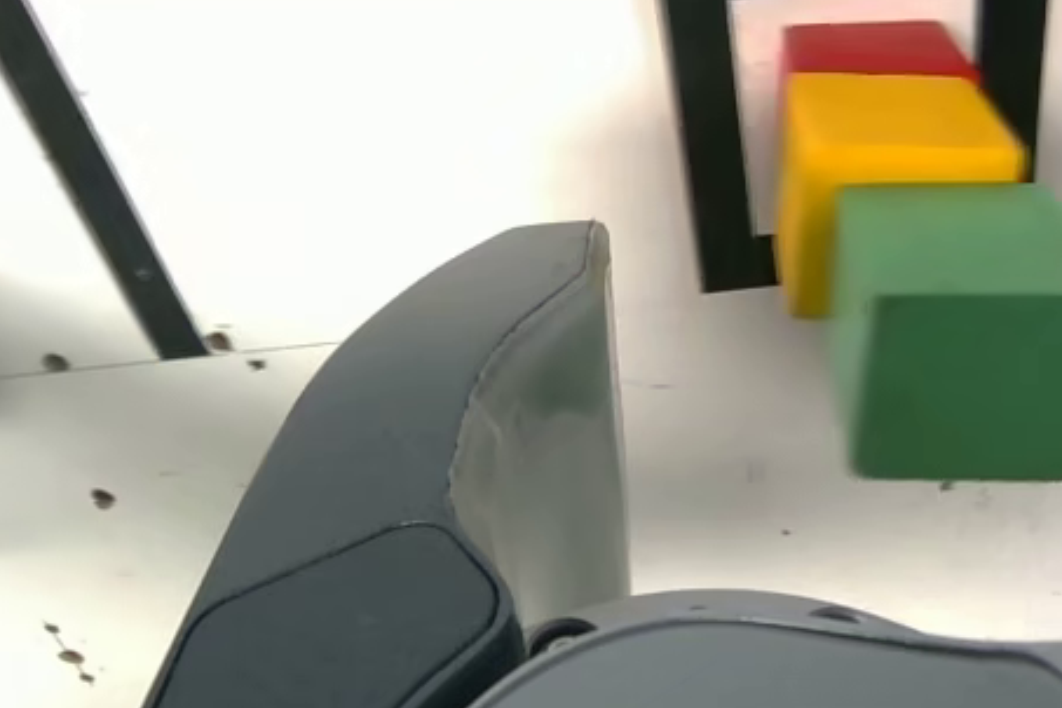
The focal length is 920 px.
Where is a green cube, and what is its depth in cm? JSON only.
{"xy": [976, 324], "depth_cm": 14.2}
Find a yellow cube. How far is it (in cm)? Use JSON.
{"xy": [852, 127], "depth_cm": 17.9}
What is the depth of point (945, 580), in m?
0.349
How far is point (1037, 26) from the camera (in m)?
0.233
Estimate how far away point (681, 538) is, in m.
0.346
